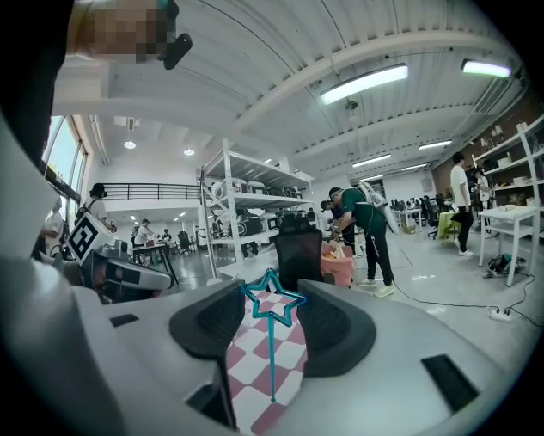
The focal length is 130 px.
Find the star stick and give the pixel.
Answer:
(273, 350)

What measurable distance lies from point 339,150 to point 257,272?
390.3 centimetres

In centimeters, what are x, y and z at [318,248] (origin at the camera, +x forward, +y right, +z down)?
(123.1, 46.0, 29.9)

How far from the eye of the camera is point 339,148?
318.9 cm

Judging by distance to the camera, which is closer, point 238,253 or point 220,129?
point 238,253

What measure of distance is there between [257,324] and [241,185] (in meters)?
1.25

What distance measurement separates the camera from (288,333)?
1.139ft

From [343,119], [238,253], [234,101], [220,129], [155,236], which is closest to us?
[238,253]

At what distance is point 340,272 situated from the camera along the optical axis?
139.9 centimetres

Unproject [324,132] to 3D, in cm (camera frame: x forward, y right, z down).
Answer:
(248.0, 117.3, -192.3)

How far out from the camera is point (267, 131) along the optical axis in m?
2.32

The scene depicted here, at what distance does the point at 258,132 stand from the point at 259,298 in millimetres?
2759

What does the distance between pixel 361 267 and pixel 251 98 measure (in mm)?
3534

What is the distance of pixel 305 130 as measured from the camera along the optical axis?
2.41 metres

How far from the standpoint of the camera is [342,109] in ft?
5.78

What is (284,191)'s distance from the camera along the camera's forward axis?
2.13 m

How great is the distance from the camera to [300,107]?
1740mm

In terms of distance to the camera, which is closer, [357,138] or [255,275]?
[255,275]
